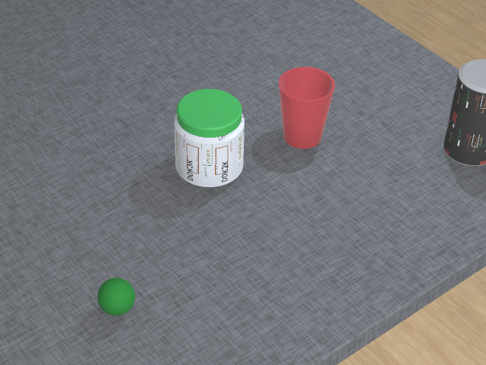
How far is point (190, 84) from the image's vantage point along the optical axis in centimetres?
138.2

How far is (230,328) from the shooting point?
3.525 ft

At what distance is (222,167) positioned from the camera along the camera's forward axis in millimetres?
1208

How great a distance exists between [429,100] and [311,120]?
206 millimetres

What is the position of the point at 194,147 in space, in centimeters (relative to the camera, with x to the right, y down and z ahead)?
(-5.7, -4.1, 118.6)

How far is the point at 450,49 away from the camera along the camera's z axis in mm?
2778

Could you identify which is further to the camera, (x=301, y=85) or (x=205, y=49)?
(x=205, y=49)

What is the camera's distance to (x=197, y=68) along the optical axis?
55.45 inches

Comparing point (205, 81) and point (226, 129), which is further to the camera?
point (205, 81)

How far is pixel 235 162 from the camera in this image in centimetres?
121.7

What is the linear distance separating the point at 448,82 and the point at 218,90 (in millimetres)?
360

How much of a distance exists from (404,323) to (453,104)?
0.920m

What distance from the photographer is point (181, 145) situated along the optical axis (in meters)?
1.201

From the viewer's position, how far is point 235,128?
3.894ft

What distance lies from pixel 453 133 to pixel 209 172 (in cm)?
30.6

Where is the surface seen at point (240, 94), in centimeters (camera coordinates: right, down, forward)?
(-0.4, -11.8, 136.7)

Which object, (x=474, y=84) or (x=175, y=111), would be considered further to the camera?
(x=175, y=111)
